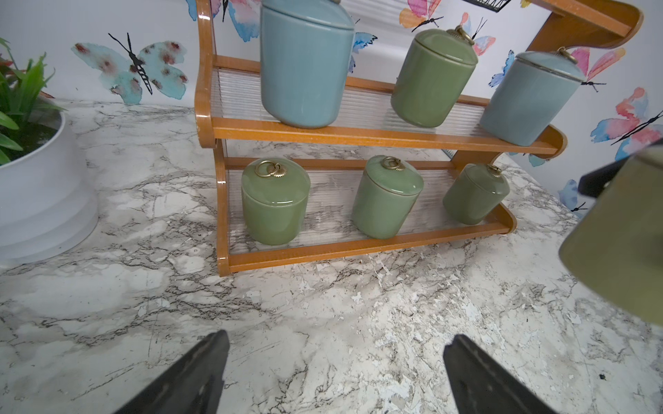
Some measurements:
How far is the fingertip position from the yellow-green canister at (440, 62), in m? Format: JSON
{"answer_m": 0.263}
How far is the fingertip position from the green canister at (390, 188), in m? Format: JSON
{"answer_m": 0.211}
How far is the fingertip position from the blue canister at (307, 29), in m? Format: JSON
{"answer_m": 0.181}
